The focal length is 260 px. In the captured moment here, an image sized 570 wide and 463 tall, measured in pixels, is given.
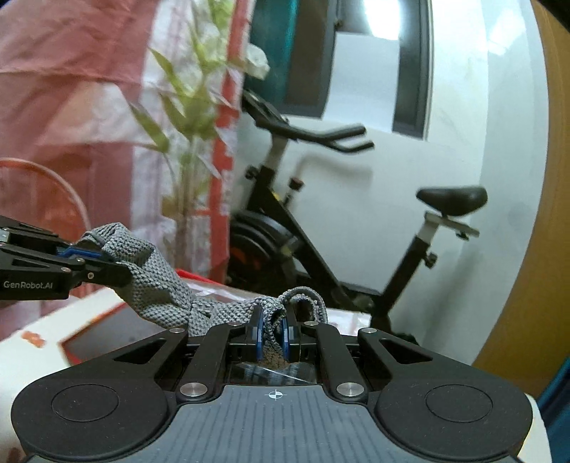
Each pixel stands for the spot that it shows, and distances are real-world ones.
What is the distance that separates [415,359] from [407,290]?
121.3 cm

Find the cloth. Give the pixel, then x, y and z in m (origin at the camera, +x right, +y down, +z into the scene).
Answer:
(156, 288), at (-0.089, 0.031, 0.189)

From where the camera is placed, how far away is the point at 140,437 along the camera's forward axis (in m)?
0.037

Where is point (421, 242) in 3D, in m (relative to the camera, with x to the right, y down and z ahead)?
(0.503, -0.018, 0.797)

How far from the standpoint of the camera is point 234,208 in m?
1.018

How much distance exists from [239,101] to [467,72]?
110.9cm

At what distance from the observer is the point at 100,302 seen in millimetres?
467

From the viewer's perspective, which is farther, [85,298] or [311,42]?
[311,42]

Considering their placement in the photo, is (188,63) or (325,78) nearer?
(188,63)

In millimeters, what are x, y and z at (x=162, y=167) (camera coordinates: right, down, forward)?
(-273, -199, 605)

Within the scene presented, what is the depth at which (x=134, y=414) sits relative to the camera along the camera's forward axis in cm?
4.3

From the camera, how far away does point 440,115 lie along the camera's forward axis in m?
0.908

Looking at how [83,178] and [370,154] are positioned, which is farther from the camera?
[370,154]

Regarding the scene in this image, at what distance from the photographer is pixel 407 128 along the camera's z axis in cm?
109.3

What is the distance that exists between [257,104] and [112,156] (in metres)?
0.585

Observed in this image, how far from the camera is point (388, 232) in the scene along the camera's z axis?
1.089 m

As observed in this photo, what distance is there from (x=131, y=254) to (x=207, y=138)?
61.7 cm

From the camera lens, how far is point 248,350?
0.281ft
